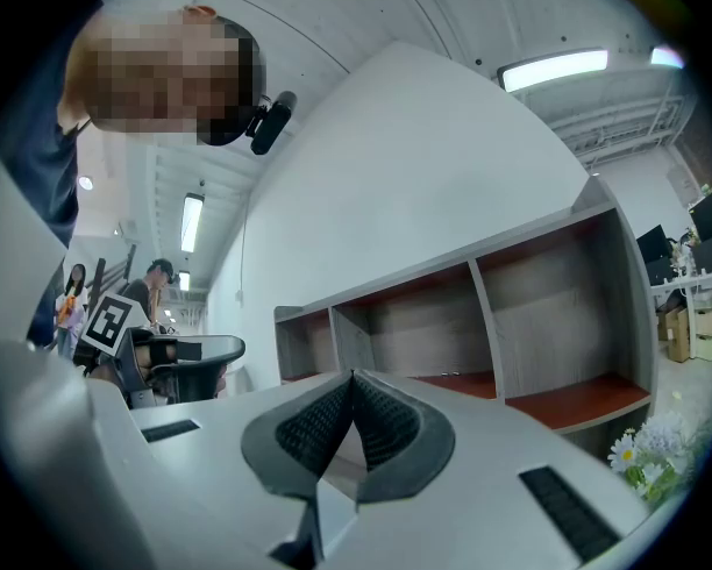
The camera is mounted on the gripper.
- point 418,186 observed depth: 43.7 centimeters
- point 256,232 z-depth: 131.5 centimeters
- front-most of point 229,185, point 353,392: Point 353,392
